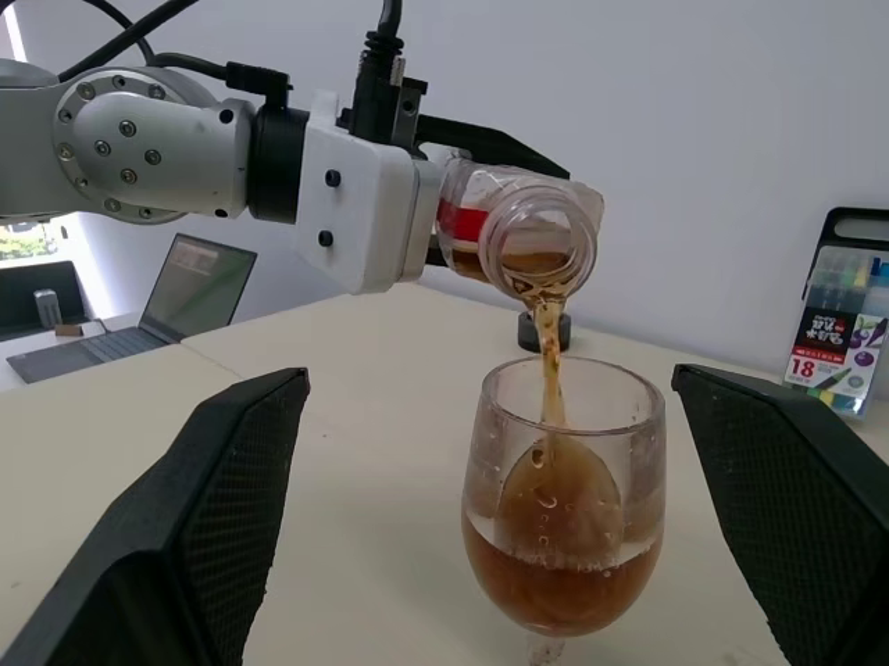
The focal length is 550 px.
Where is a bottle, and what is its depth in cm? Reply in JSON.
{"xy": [517, 229], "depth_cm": 16.6}
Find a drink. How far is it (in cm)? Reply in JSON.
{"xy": [563, 597], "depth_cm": 16.6}
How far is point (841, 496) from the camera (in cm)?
6.1
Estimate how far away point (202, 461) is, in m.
0.065
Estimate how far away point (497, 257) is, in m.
0.170
